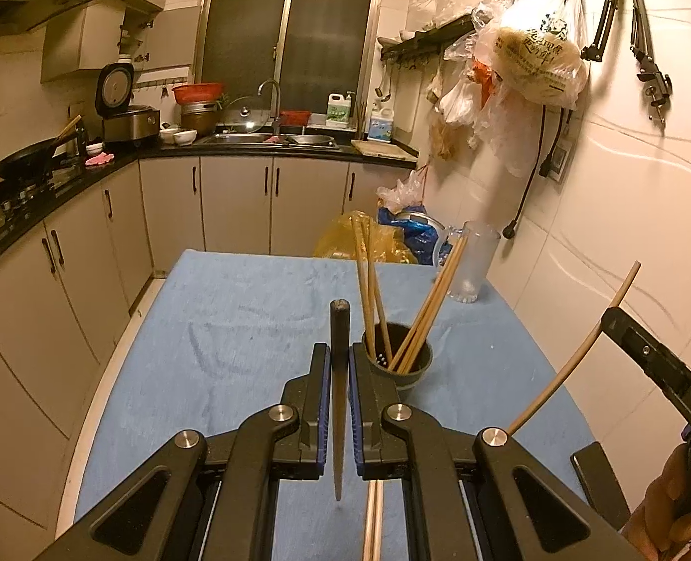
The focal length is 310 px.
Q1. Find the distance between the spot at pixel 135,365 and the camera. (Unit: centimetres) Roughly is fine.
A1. 34 centimetres

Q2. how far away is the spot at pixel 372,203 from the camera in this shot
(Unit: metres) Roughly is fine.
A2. 1.53 metres

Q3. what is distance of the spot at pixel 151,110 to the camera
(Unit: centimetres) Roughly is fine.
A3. 113 centimetres

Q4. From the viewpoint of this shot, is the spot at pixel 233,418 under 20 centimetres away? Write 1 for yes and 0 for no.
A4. 0

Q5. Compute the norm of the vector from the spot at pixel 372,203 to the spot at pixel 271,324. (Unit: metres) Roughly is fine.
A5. 1.19 metres

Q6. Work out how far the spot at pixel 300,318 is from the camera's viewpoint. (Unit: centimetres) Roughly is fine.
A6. 49 centimetres

